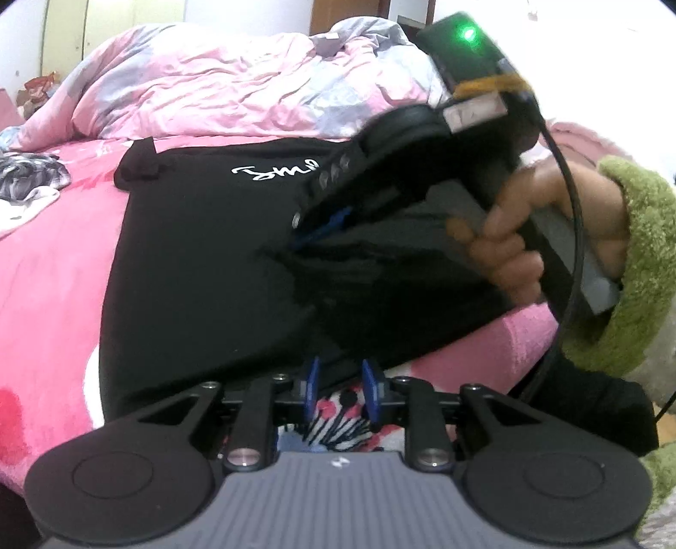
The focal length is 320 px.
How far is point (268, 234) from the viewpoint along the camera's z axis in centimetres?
25.4

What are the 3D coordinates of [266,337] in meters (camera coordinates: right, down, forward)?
(-0.037, 0.033, 0.160)

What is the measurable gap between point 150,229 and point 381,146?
0.219 metres

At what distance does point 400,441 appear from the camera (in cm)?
15.3

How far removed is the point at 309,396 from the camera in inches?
3.65

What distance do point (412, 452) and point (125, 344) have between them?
15.1cm

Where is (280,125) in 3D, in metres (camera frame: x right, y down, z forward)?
(-0.127, -0.328, 0.634)

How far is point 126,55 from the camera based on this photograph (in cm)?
61.3

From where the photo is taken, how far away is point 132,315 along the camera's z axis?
15.5cm

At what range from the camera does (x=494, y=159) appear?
13.9 cm

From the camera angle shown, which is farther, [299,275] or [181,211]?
[181,211]

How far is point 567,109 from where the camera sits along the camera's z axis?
1051 millimetres

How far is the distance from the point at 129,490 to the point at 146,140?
51.1 cm

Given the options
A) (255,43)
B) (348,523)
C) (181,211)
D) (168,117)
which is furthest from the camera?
(255,43)

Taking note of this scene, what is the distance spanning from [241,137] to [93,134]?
1.825 ft

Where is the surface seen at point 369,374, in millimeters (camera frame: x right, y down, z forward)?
(11, 36, 109)

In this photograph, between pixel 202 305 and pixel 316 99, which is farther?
pixel 316 99

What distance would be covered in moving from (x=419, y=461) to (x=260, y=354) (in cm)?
11.0

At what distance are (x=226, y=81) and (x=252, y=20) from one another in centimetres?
182.6

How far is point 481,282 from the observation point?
0.231m

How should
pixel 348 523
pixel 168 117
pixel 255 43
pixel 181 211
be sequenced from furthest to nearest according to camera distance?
pixel 255 43 → pixel 168 117 → pixel 181 211 → pixel 348 523

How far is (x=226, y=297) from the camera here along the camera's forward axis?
18.2cm

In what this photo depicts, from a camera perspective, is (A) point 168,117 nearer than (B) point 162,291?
No
